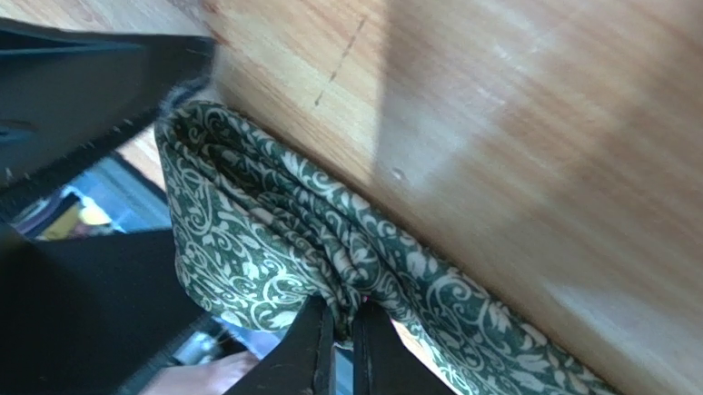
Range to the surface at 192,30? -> 12.3 cm
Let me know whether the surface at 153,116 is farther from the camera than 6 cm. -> yes
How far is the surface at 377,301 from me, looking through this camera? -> 13.0 cm
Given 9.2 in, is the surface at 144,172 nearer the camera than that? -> no
